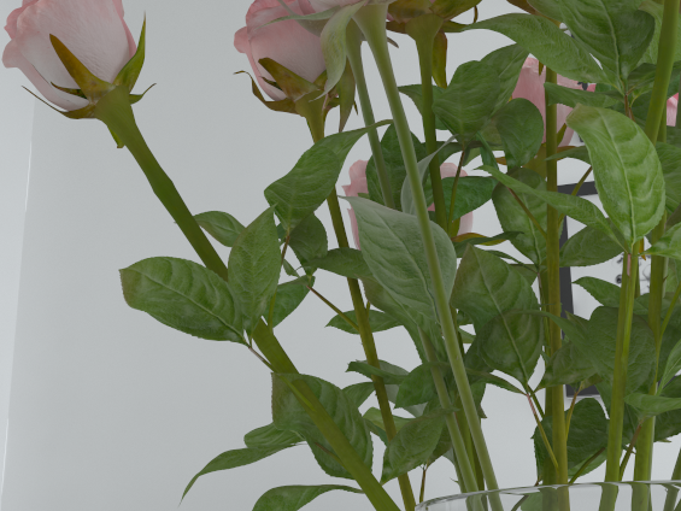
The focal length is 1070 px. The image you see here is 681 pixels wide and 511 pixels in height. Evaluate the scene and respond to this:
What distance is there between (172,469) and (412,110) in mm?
664

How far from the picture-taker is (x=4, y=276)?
1.77 m

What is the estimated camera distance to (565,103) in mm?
455

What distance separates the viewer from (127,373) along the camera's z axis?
1693mm

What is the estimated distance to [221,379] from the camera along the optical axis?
164cm

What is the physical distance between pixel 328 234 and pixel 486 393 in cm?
35

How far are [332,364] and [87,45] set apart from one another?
1.18 meters

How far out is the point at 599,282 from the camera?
0.42 m

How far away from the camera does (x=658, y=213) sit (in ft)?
1.06

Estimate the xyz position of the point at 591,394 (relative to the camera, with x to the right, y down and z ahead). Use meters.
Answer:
(0.34, 0.19, 1.44)

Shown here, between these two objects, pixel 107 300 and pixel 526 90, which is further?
pixel 107 300

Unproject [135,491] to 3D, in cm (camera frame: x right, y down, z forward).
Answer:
(-31, 36, 163)

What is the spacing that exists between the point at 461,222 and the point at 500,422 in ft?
3.00

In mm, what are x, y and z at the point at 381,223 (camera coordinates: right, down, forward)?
(15, -11, 386)

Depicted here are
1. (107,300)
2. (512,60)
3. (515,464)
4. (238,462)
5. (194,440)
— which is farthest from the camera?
(107,300)

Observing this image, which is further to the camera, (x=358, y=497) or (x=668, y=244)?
(x=358, y=497)

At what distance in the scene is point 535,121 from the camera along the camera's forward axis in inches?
18.0

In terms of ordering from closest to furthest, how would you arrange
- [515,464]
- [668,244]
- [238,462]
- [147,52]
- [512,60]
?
1. [668,244]
2. [238,462]
3. [512,60]
4. [515,464]
5. [147,52]

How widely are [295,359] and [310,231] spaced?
45.2 inches

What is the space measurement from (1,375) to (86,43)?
1.40 metres

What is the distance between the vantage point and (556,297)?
46 centimetres

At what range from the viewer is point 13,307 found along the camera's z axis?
1.79m

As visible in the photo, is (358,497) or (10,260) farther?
(10,260)
